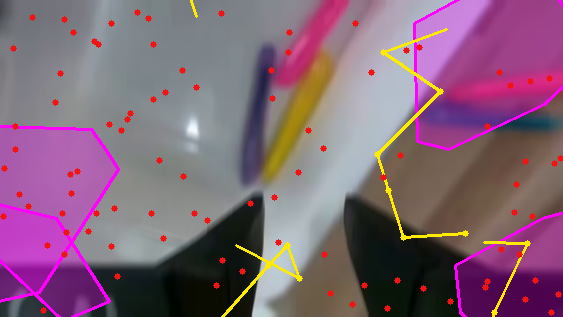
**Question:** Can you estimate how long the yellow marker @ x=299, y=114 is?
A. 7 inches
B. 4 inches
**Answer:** B. 4 inches

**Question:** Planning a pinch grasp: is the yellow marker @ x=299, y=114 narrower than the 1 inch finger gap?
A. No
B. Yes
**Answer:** B. Yes

